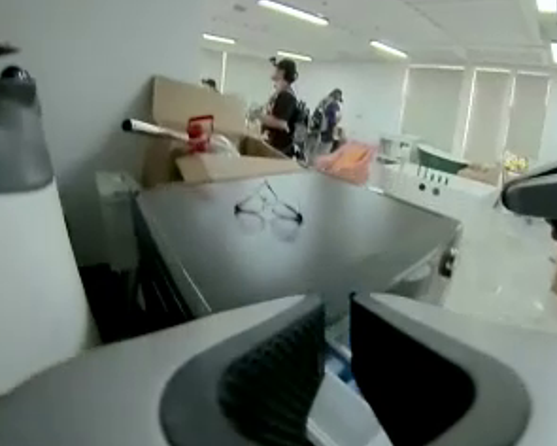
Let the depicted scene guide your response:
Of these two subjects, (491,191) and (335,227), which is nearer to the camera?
(335,227)

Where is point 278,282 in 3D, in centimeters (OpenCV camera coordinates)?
(-0.1, 8.2, 40.2)

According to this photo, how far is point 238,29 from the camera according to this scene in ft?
16.708

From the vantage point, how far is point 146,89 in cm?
138.3

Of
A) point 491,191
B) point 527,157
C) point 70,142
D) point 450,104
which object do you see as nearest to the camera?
point 70,142

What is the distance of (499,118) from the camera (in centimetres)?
455.4

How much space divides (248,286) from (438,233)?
1.358 feet

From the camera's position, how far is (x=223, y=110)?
62.98 inches

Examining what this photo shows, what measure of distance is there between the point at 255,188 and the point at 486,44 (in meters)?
5.591

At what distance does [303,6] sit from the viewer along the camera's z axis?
365.5 centimetres

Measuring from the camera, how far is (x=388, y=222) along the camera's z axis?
608 mm

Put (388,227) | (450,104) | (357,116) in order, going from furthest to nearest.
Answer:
(357,116), (450,104), (388,227)

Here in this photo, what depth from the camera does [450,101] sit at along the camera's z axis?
5.050 meters

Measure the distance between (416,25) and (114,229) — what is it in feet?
16.196

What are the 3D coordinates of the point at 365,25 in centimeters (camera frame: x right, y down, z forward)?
(144.3, -345.0, 405.3)

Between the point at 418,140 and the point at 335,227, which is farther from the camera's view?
the point at 418,140

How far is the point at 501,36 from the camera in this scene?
300.2 centimetres

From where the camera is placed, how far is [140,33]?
1.215 m

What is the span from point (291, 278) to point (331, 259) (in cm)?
8.5

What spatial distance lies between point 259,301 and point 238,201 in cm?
33.5

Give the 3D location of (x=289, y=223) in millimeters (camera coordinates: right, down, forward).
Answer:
(22, 2, 573)

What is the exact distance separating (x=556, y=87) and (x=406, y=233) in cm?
625.9

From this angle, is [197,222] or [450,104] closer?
[197,222]
